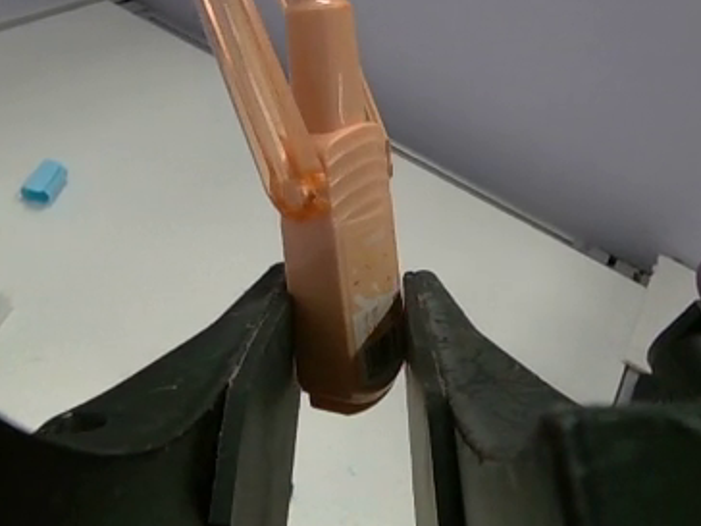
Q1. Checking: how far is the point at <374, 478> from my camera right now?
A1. ~49.9 cm

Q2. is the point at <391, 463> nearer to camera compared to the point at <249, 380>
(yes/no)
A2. no

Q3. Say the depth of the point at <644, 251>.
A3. ~78.3 cm

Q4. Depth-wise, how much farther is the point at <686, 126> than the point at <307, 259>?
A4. ~57.5 cm

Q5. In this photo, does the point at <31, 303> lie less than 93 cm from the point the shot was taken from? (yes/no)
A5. yes

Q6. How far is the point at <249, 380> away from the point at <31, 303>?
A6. ~48.4 cm

